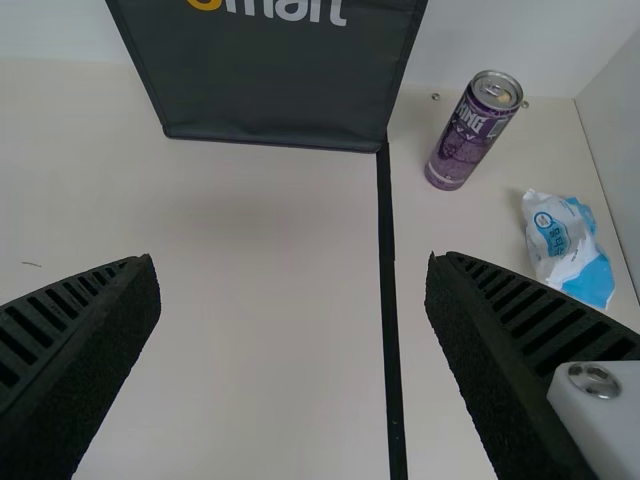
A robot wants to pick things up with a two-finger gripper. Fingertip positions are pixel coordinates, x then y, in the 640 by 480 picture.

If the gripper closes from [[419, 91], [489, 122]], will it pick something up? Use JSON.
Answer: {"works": false, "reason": "finger_hits_object"}

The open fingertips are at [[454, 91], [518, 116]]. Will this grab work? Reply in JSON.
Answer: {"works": true}

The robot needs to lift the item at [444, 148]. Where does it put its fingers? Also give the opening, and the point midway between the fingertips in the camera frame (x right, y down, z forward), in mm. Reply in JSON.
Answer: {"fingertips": [[451, 94], [516, 128]], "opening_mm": 79, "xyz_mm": [178, -141, 427]}

